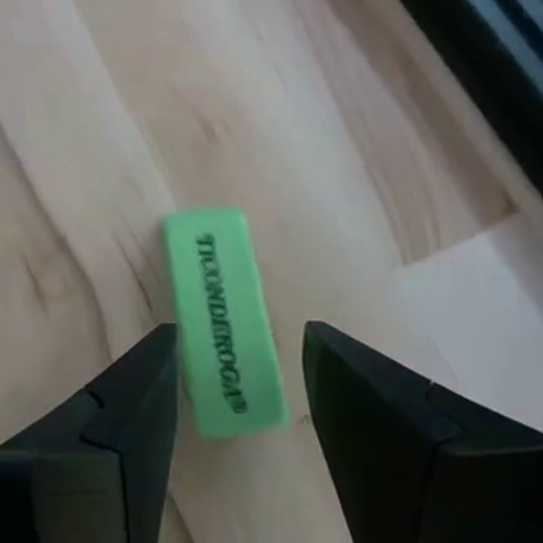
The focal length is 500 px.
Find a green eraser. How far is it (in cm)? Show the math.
Location: (224, 345)
Endpoints: (200, 211), (243, 434)
Apparent span = √((243 − 200)² + (434 − 211)²) = 227 px
True span ≈ 5.4 cm
Depth = focal length × true span ÷ apparent span = 500 × 5.4 ÷ 227 = 11.9 cm
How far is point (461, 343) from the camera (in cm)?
13.0
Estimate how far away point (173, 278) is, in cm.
12.2
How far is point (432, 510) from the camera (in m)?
0.058
